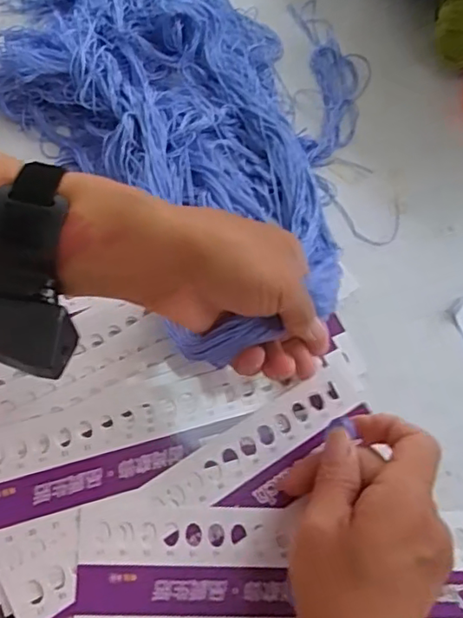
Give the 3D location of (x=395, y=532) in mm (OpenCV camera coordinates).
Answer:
(75, 104, 295)

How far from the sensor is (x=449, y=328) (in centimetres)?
42.5

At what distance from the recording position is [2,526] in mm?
318

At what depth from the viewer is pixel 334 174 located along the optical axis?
0.45 meters

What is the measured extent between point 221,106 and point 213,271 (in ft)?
0.71

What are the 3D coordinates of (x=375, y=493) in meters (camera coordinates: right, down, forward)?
(0.070, 0.091, 0.306)

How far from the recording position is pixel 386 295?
424 millimetres

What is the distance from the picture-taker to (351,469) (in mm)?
333

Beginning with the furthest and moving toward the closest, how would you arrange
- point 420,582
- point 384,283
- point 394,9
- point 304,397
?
point 394,9 > point 384,283 > point 304,397 > point 420,582

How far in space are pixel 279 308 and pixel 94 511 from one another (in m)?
0.16

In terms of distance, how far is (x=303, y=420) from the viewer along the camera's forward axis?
37.6 cm

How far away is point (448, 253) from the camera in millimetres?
446

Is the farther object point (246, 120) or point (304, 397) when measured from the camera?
point (246, 120)

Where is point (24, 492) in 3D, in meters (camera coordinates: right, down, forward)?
(-0.123, 0.107, 0.325)

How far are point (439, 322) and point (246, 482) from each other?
0.18 m

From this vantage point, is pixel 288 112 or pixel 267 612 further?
pixel 288 112

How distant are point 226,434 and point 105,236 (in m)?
0.17

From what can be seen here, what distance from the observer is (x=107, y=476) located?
0.34m

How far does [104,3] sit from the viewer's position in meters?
0.45

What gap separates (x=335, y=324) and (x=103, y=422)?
0.562ft

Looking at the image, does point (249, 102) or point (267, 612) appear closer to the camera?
point (267, 612)

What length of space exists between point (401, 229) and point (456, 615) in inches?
9.84

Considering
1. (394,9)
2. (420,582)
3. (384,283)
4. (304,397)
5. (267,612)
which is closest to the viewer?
(420,582)
